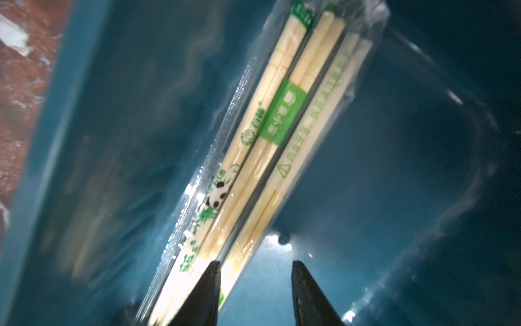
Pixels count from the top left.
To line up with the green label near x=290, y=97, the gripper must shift right.
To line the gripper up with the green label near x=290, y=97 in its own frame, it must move 7.5 centimetres up.
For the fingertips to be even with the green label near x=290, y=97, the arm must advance 2.6 centimetres.
